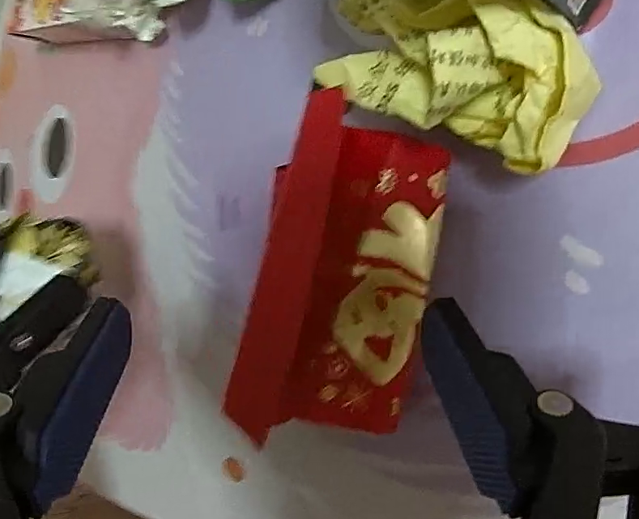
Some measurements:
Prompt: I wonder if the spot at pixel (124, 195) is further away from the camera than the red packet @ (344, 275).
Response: Yes.

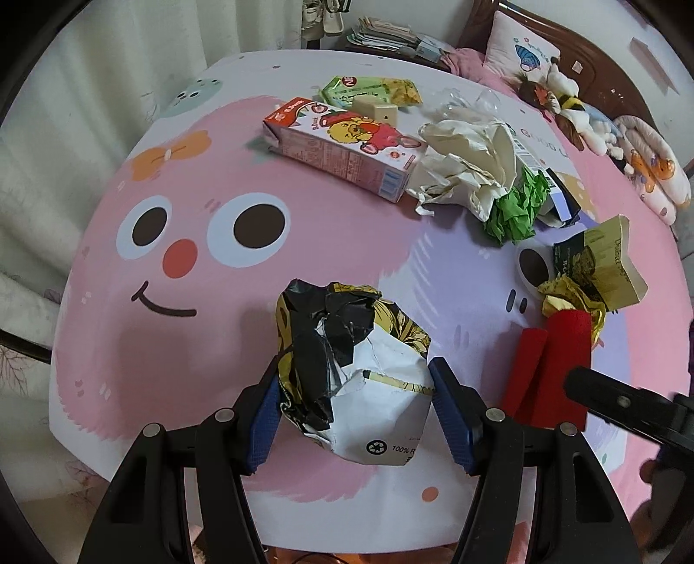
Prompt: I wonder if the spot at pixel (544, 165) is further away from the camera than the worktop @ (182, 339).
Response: Yes.

